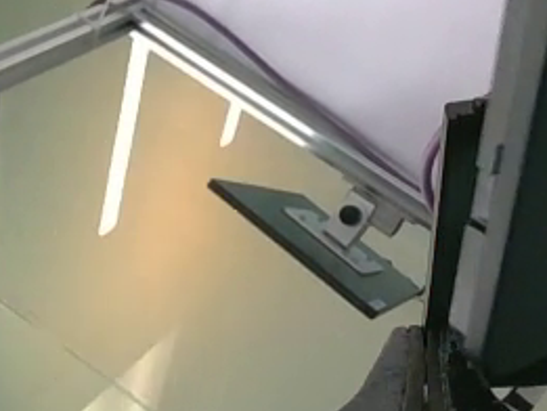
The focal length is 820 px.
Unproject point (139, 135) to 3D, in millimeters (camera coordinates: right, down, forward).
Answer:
(-217, -115, 1445)

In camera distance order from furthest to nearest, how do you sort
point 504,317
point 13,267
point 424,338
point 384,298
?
point 13,267
point 384,298
point 424,338
point 504,317

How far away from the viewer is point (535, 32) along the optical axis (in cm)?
7.5

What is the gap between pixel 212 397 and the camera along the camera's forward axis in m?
1.713

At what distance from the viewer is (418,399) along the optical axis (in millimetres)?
104

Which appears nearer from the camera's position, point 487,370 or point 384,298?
point 487,370

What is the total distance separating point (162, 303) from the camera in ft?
5.398

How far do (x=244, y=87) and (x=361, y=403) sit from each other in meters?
0.831

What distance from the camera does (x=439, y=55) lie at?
80.6 centimetres

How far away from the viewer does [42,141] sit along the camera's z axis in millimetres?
1595

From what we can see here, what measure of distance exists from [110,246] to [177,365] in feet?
0.930

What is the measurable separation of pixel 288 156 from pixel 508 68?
1102 mm

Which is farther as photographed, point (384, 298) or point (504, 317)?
point (384, 298)

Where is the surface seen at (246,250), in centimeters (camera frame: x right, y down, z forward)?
(-4.2, 7.9, 144.7)

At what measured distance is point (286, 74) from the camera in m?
0.926

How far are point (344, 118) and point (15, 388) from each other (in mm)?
1510

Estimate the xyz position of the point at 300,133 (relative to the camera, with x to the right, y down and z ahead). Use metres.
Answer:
(0.032, -0.078, 0.913)

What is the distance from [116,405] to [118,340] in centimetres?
22.1

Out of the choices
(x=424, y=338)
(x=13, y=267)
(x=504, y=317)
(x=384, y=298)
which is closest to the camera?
(x=504, y=317)

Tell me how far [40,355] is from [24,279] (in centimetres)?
22.3

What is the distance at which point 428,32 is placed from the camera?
2.625 ft

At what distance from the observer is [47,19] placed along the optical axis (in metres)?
1.369
